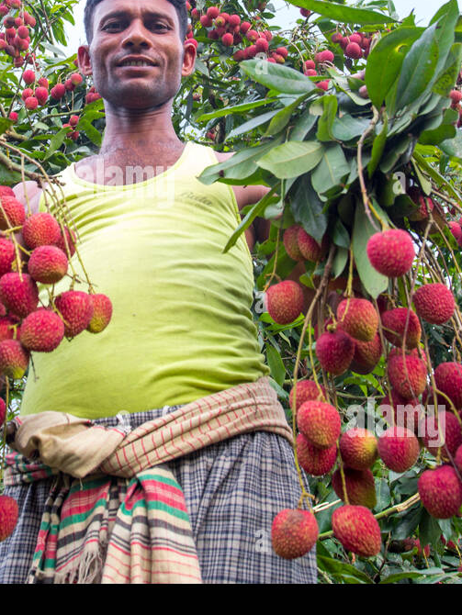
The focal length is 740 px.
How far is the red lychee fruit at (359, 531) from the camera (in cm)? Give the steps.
Opposite edges: (358, 505), (358, 555)
Physical span ≈ 5.7 cm
Span in pixels = 555 - 505 = 50 px
Distance = focal length · physical span / span in pixels = 740 · 5.7 / 50 = 84.4 cm
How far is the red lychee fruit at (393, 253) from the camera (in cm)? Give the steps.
Opposite edges: (366, 252), (415, 252)
Physical span ≈ 5.2 cm
Span in pixels = 415 - 366 = 49 px
Distance = focal length · physical span / span in pixels = 740 · 5.2 / 49 = 78.5 cm
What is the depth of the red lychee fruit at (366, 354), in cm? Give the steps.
Opposite edges: (379, 334), (350, 368)
Physical span ≈ 5.6 cm
Span in pixels = √((379 - 350)² + (368 - 334)²) = 45 px
Distance = focal length · physical span / span in pixels = 740 · 5.6 / 45 = 92.1 cm
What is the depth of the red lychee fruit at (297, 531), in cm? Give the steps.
Opposite edges: (294, 509), (294, 559)
Physical span ≈ 5.9 cm
Span in pixels = 559 - 509 = 50 px
Distance = focal length · physical span / span in pixels = 740 · 5.9 / 50 = 87.3 cm
